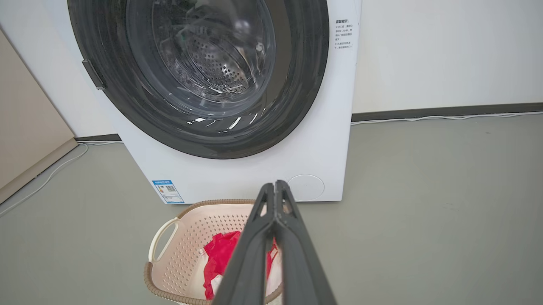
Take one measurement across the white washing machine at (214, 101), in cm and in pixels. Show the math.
True size ≈ 61.9 cm
Endpoints: (99, 101), (351, 101)
Size in pixels = 351 − 99 = 252 px
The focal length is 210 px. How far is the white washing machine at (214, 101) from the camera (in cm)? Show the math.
Depth = focal length × true size ÷ size in pixels = 210 × 61.9 ÷ 252 = 51.6 cm
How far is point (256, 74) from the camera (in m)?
0.48
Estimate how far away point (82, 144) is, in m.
1.37
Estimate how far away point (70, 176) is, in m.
1.07
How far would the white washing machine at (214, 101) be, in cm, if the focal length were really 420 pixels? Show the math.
Depth = focal length × true size ÷ size in pixels = 420 × 61.9 ÷ 252 = 103.2 cm
